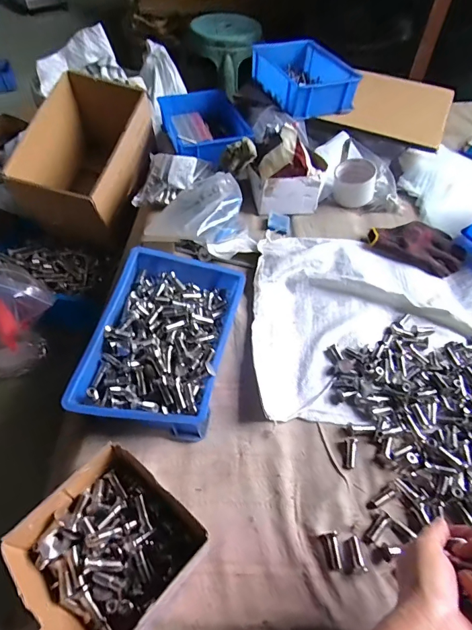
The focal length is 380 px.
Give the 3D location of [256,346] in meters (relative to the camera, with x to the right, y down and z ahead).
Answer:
(0.031, 0.047, 0.578)

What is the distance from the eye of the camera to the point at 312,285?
664mm

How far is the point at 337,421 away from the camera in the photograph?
0.53m

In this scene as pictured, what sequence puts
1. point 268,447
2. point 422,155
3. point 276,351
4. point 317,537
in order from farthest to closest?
1. point 422,155
2. point 276,351
3. point 268,447
4. point 317,537

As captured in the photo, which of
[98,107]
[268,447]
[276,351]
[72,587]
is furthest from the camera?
[98,107]

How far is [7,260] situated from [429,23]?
135.7cm

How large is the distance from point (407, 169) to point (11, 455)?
1.11 metres

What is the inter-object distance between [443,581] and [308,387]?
0.28 metres

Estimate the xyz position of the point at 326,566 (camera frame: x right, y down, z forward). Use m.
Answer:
(0.099, 0.276, 0.423)

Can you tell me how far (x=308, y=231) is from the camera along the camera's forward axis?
0.78 metres

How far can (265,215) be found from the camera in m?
0.79

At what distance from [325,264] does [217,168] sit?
339mm

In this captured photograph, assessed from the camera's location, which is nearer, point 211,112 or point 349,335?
point 349,335

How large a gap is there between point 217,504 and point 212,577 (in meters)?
0.07

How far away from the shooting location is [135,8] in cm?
196.7

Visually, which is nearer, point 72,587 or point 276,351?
point 72,587

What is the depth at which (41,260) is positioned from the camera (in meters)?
0.95

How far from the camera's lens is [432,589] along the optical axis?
289mm

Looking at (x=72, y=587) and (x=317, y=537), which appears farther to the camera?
(x=317, y=537)

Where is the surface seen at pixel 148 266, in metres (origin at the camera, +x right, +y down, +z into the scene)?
(-0.132, -0.074, 0.581)

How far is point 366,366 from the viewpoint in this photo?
562 millimetres

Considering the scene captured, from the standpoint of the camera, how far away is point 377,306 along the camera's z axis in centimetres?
64.8

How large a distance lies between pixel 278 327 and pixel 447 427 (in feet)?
0.89
